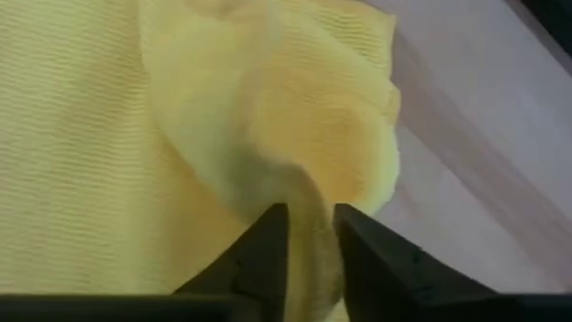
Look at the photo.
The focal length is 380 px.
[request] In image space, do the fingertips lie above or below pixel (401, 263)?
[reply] above
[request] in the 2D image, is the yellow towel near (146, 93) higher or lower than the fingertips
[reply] higher
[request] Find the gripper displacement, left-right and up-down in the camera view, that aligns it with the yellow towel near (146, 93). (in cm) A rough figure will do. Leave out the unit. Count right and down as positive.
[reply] (-6, -3)
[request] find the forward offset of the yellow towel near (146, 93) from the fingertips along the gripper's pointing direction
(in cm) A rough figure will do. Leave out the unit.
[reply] 4
